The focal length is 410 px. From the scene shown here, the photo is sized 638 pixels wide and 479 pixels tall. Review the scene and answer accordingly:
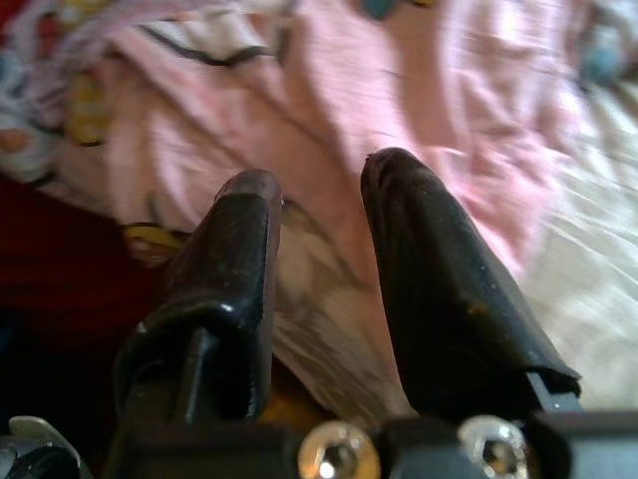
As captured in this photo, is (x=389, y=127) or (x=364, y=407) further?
(x=364, y=407)

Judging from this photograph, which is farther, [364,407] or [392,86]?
[364,407]

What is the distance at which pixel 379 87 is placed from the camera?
0.925ft

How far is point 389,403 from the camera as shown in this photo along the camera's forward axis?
281 millimetres

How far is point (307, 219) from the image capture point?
0.292m

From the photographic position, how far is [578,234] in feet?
0.860

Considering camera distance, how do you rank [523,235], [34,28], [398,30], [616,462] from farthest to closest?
[34,28]
[398,30]
[523,235]
[616,462]

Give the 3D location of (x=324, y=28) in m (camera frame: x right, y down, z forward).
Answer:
(0.007, -0.159, 0.302)

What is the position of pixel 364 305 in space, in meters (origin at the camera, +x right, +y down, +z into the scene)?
(0.032, 0.045, 0.262)

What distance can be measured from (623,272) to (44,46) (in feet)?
1.724

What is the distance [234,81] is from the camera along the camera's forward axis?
308 millimetres

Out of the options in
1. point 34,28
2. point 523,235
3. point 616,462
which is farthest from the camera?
point 34,28

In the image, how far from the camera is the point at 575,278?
246mm

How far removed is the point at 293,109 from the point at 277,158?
37 mm

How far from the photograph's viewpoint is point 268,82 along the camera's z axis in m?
0.297

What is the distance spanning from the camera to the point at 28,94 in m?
0.391

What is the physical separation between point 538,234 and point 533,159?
0.056 meters

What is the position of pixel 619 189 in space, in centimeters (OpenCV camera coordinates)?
(21.7, -3.4, 28.1)

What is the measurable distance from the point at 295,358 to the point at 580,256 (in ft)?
0.892

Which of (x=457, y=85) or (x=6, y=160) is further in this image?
(x=6, y=160)

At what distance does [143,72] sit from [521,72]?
0.288 meters

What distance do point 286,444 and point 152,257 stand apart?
0.324 metres

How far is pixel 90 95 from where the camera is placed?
1.185ft
